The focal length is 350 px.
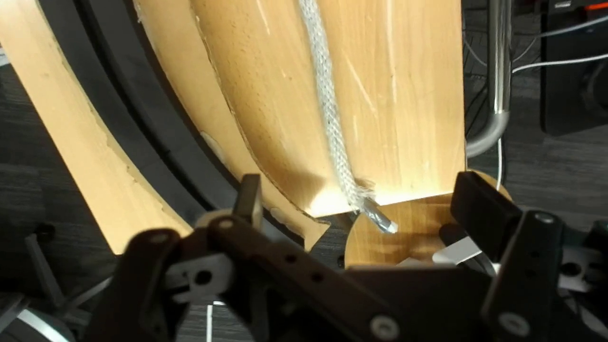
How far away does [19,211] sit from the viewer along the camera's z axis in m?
1.51

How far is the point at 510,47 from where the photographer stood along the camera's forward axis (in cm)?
38.2

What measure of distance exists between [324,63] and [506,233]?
11.10 inches

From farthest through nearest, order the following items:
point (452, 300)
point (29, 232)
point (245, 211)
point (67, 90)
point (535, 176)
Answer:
point (29, 232) → point (535, 176) → point (67, 90) → point (245, 211) → point (452, 300)

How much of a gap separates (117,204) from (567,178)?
1.58 meters

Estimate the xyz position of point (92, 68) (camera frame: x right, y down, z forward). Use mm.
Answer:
(-180, -89, 296)

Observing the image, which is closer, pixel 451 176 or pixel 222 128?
pixel 222 128

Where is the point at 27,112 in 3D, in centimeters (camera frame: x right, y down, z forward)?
(-105.3, -23.0, 132.5)

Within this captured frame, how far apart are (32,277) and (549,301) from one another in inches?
84.22

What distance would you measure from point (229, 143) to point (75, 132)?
197 millimetres

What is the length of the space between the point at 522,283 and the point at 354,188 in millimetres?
329

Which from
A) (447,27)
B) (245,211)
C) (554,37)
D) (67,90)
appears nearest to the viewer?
(245,211)

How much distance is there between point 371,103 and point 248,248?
0.32m

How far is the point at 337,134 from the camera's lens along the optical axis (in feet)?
1.30

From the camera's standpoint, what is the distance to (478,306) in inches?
3.20

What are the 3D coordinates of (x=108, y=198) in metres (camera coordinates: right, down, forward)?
(-0.246, 0.032, 0.436)

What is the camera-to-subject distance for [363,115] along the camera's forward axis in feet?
1.28

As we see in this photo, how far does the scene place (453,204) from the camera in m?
0.16

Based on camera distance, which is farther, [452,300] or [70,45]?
[70,45]

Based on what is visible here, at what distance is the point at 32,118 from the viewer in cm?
133.6

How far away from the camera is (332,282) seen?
0.08 m

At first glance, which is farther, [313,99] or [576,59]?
[576,59]

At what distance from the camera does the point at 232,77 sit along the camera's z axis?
375mm
